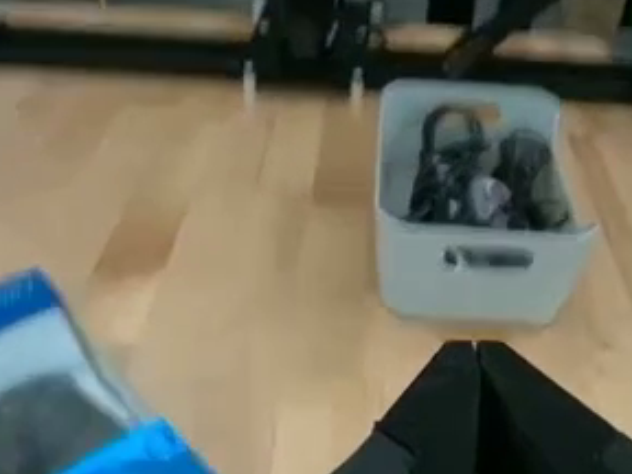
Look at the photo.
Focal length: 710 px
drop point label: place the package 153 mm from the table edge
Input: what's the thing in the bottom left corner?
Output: a blue and white package
Input: camera to the bin located at <468, 273> distance pls
Tell me briefly.
Output: About 16.9 inches.
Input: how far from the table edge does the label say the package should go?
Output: 153 mm
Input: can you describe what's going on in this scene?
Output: a light wooden tabletop is seen from above, with a pale grey container of dark cables and other bits on the right. a blue and white package with something dark in it pokes in at the lower left, and a black gripper reaches in from the bottom. the picture is a bit blurry, and there's a dark bar with some equipment along the far edge.
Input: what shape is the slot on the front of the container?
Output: a long rounded slot
